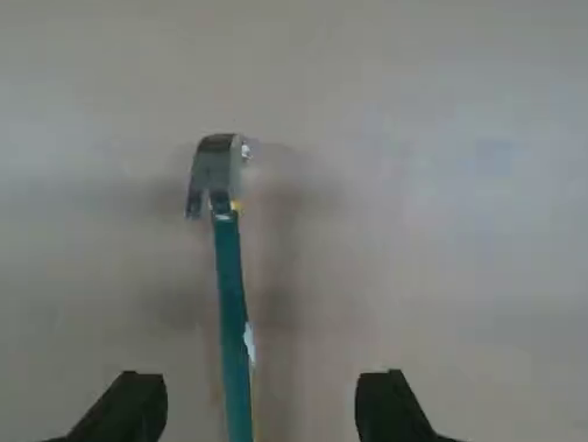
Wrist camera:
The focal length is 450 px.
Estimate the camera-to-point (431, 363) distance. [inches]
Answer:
13.1 inches
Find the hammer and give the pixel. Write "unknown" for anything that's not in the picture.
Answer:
(233, 315)
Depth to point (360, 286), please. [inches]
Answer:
13.0 inches
